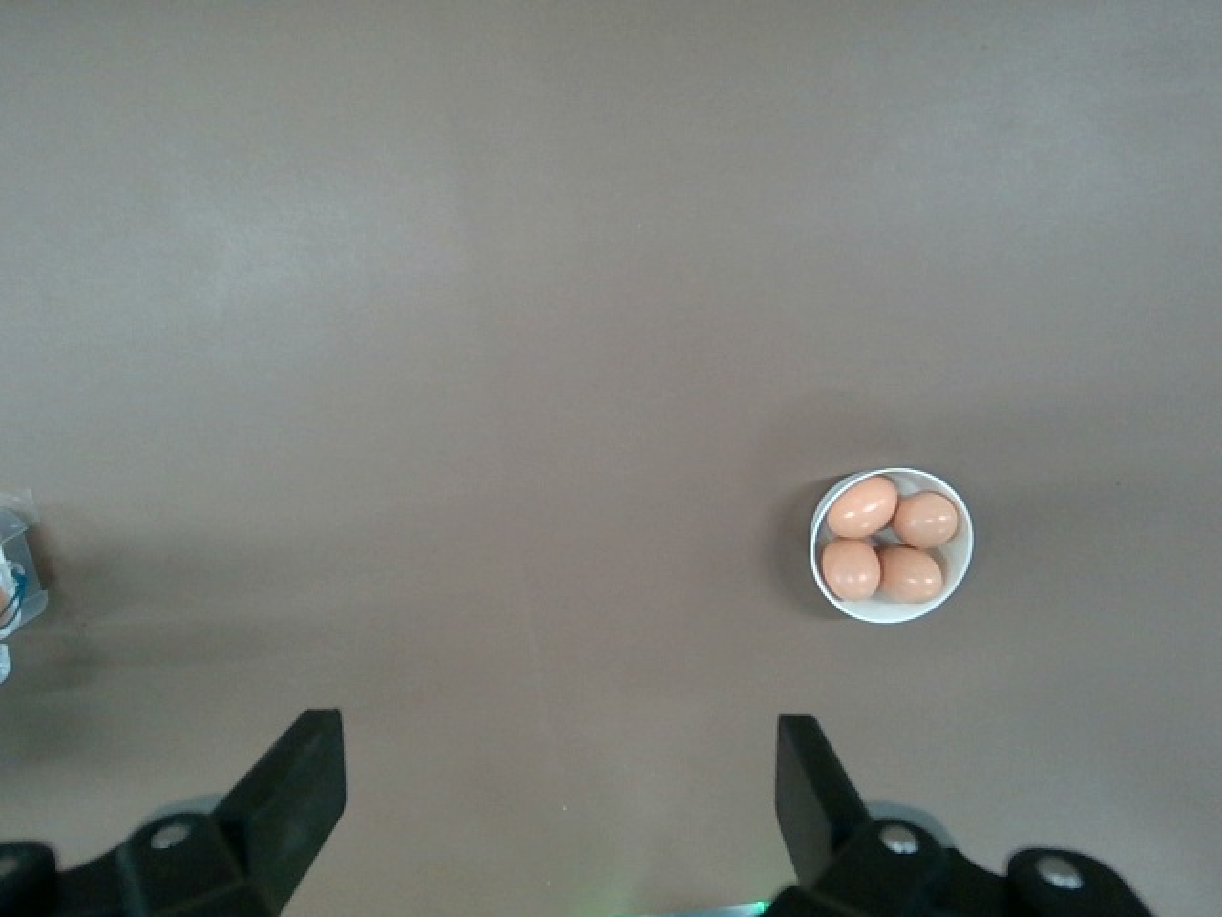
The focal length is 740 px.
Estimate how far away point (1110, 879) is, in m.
0.10
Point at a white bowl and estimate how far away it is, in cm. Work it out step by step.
Location: (951, 554)
Opposite edges: (810, 545), (972, 545)
Size in the image = 972 - 810 = 162 px
Actual size ~ 11.6 cm
Depth = focal length * actual size / size in the image = 740 * 11.6 / 162 = 53.0 cm
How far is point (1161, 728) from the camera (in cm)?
61.0
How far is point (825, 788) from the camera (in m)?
0.12
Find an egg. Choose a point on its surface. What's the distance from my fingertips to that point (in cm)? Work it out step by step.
Where the fingertips would meet: at (567, 730), depth ~ 16.4 cm
Egg: at (863, 507), depth ~ 53.0 cm
Ahead = object depth - fingertip depth = 53.0 - 16.4 = 36.6 cm
Right of the fingertips ~ 18.9 cm
Down from the fingertips ~ -2.7 cm
Distance = sqrt(ahead**2 + right**2 + down**2) = sqrt(36.6**2 + 18.9**2 + (-2.7)**2) = 41.3 cm
